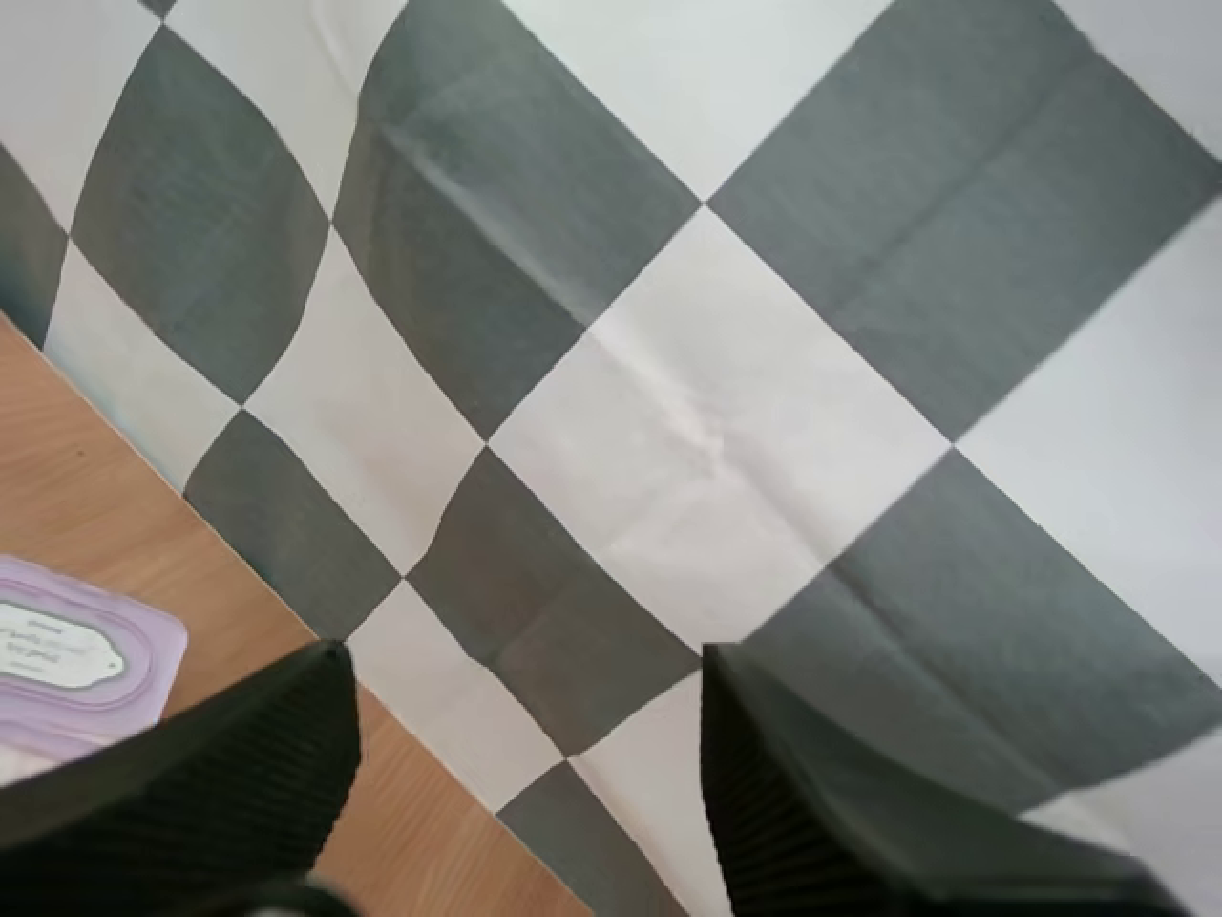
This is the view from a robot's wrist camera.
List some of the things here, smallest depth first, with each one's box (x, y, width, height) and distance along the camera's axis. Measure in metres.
- purple wet wipes pack: [0, 556, 187, 206]; 0.338 m
- checkered cloth: [0, 0, 1222, 915]; 0.354 m

